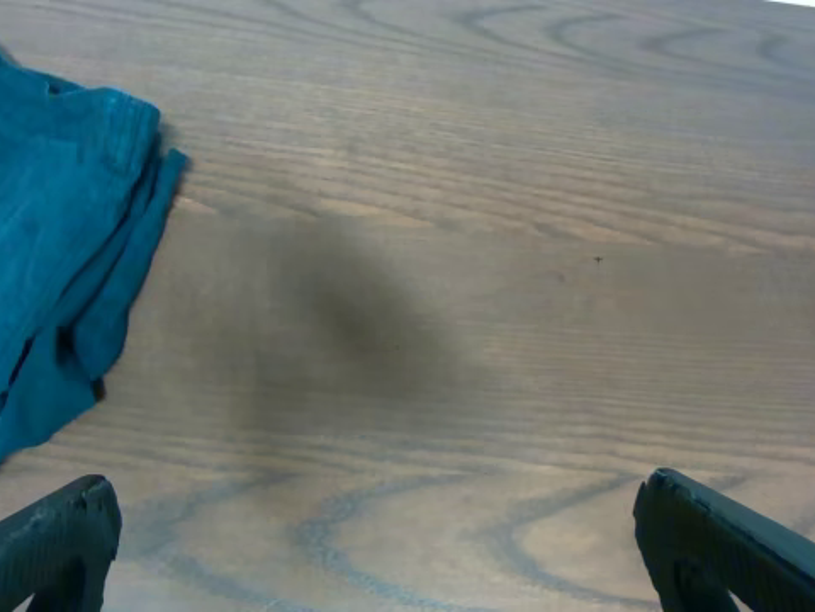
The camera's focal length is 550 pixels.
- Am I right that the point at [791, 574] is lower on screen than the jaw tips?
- Yes.
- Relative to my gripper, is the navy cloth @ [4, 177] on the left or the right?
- With respect to the fingers, the navy cloth @ [4, 177] is located on the left.
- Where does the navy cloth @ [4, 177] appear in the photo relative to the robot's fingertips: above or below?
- The navy cloth @ [4, 177] appears above the robot's fingertips in the photo.
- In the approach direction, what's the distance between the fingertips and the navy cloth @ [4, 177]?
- Moving straight along its axis, the tool tip reaches the level of the navy cloth @ [4, 177] after 0.294 m.
